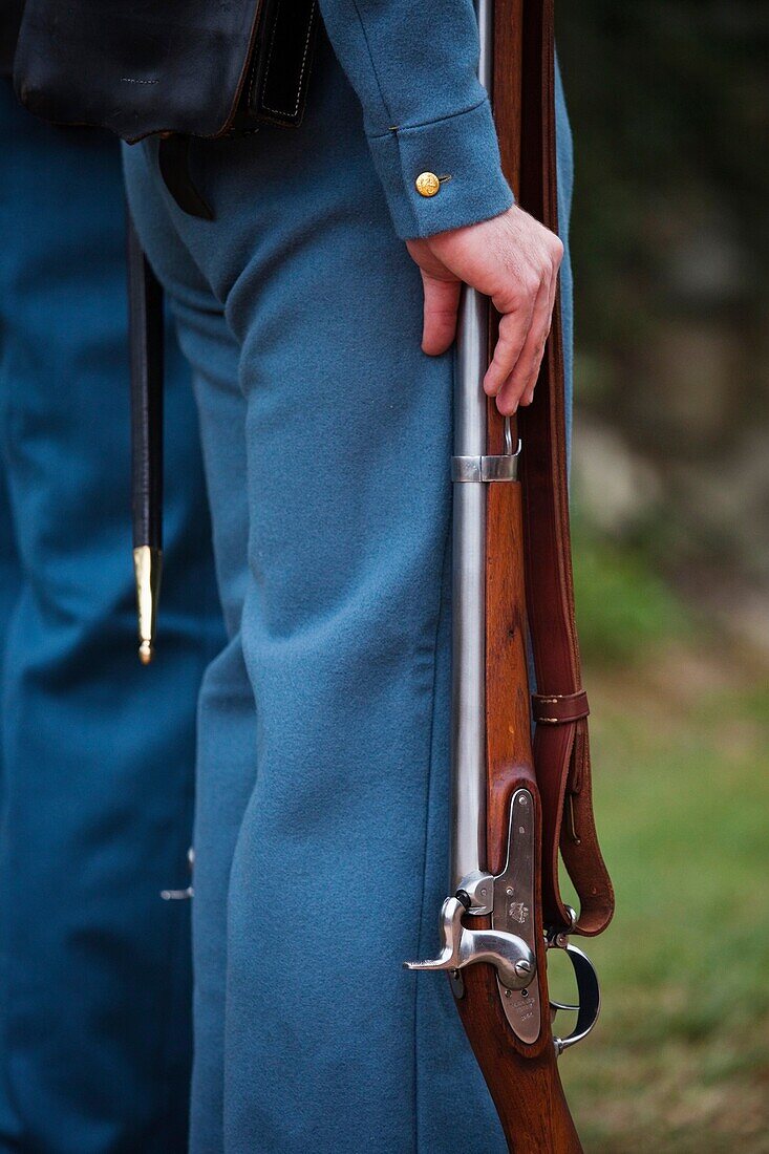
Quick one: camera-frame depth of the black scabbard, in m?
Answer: About 1.29 metres.
